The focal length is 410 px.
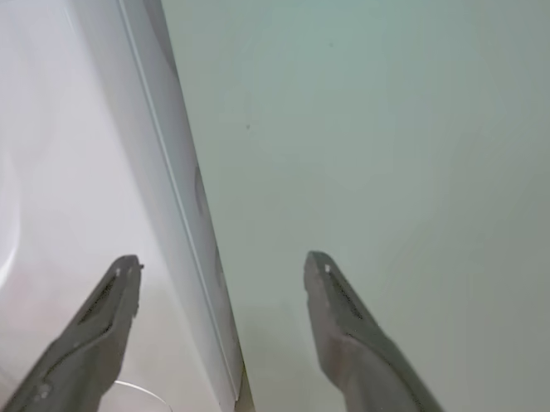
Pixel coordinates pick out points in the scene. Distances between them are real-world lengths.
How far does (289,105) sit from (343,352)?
0.147 meters

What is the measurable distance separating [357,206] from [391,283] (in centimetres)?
7.2

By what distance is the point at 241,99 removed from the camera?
20.1 cm

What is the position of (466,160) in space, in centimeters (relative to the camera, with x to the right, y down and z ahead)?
(9.7, -2.3, 22.0)

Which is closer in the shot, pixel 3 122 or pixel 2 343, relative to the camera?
pixel 3 122

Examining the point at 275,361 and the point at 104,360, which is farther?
the point at 275,361

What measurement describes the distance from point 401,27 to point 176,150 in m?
0.138

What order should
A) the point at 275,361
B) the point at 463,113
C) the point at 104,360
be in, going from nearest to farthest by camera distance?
1. the point at 104,360
2. the point at 463,113
3. the point at 275,361

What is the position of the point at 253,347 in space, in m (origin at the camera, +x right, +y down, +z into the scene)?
(-0.018, 0.120, 0.340)

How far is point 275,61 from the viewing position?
0.619 ft

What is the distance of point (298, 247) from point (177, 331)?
14.0cm

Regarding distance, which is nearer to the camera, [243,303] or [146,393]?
[243,303]

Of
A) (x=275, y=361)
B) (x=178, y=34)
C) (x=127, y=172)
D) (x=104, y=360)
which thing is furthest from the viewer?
(x=275, y=361)

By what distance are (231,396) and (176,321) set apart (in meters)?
0.171

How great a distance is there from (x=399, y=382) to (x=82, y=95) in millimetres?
196

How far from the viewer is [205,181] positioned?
0.770 feet

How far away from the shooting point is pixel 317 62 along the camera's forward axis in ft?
0.619

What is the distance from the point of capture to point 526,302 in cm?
28.9

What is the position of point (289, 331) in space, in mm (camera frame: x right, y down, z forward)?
(11, 100, 323)

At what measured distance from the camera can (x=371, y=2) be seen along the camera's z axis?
0.173m

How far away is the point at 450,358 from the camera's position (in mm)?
334

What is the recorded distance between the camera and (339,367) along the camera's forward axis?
0.258 ft

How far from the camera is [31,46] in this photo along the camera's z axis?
0.181 metres
